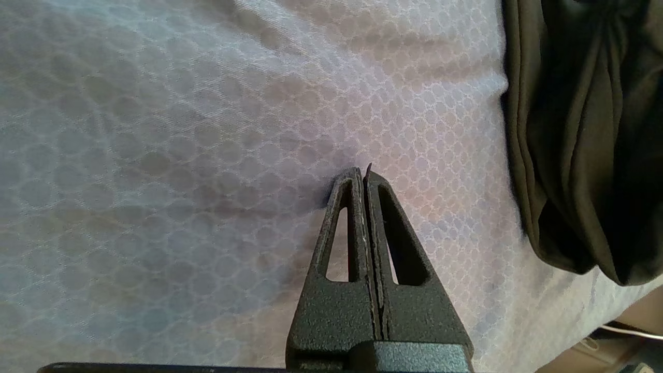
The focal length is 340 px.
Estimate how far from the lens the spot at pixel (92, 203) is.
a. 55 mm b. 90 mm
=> b
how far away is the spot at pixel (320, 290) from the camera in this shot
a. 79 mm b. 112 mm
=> a
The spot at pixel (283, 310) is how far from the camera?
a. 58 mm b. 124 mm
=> b
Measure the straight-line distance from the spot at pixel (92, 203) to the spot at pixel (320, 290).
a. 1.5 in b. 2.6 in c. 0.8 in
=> b
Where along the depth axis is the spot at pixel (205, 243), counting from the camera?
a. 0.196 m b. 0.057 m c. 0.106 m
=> c
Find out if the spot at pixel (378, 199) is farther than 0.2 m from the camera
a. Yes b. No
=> b
